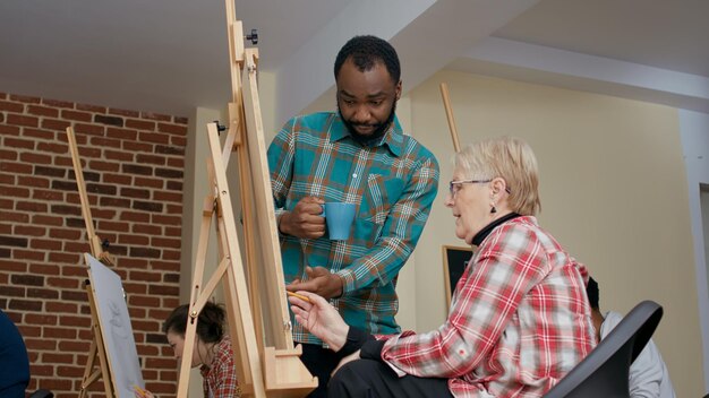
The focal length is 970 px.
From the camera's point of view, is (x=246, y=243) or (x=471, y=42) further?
(x=471, y=42)

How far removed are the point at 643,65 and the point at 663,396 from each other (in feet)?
8.69

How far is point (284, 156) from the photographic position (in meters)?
2.47

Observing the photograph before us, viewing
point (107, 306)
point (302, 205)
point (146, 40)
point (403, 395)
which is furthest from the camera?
point (146, 40)

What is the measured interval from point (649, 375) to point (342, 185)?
128 centimetres

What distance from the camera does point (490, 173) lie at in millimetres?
1979

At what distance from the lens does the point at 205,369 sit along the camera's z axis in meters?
4.10

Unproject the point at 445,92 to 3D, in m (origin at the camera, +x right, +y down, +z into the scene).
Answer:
(0.39, -0.46, 4.12)

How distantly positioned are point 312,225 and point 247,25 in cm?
252

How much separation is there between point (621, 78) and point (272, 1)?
6.56ft

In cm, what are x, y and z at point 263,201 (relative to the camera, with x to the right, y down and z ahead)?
(-18, 1, 196)

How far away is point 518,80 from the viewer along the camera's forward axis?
520 cm

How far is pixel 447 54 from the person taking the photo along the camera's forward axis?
4.14 m

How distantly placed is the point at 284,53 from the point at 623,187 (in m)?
2.02

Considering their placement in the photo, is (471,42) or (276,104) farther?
(276,104)

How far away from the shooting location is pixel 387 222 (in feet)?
8.00

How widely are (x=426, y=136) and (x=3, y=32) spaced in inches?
83.0

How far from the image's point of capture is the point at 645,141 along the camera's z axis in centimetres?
548

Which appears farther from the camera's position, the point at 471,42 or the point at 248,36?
the point at 471,42

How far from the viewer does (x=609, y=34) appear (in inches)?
194

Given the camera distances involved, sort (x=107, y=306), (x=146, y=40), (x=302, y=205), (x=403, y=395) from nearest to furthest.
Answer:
(x=403, y=395), (x=302, y=205), (x=107, y=306), (x=146, y=40)

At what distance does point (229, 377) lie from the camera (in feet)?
12.0

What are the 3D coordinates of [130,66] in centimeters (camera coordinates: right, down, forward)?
(-114, -68, 495)
